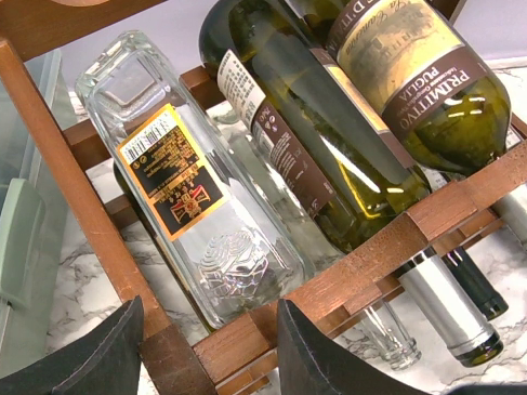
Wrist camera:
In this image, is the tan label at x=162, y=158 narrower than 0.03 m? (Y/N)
N
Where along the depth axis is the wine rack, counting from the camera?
0.215 m
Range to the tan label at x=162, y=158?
0.253 m
